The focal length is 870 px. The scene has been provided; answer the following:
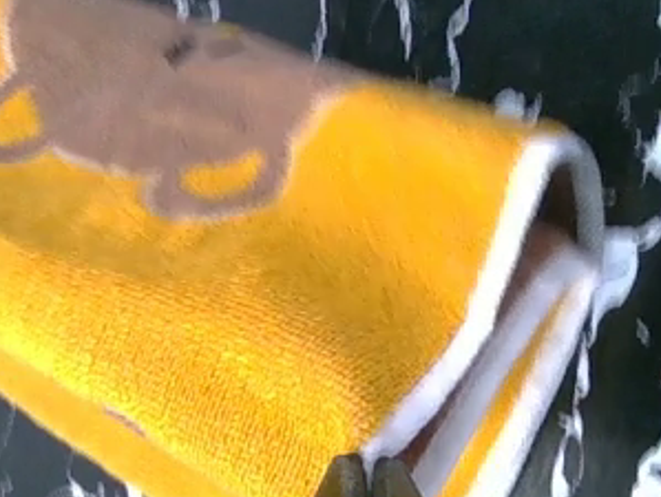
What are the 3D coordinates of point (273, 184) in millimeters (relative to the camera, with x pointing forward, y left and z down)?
(197, 12, -14)

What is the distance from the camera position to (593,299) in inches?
8.48

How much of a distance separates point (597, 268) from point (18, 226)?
0.139 metres

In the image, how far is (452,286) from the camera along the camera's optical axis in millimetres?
167

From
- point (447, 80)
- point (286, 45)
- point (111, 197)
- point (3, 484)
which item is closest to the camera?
point (111, 197)

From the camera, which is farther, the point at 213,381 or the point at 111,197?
the point at 111,197

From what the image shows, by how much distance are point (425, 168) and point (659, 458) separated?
3.66 inches

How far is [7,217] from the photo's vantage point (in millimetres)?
215

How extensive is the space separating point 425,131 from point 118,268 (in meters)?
0.073

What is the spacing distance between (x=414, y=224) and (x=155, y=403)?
64 mm

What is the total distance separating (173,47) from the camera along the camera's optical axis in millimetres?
232

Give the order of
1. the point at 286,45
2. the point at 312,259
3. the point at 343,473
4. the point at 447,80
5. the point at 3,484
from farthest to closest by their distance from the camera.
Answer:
the point at 3,484, the point at 286,45, the point at 447,80, the point at 312,259, the point at 343,473

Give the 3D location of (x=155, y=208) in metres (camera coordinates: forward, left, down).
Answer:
(0.204, 0.040, -0.009)

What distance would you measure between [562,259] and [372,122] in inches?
2.10

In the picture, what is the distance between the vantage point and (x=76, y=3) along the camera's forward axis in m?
0.253

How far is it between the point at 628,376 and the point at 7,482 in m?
0.232

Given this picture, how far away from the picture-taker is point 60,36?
0.811 ft

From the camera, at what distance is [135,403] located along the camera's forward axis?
0.178 m

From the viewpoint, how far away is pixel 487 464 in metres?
0.196

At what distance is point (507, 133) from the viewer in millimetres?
181

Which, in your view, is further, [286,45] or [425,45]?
[286,45]

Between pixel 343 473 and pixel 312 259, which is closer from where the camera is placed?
pixel 343 473

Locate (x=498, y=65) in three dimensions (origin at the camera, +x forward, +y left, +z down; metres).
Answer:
(0.235, -0.045, -0.048)
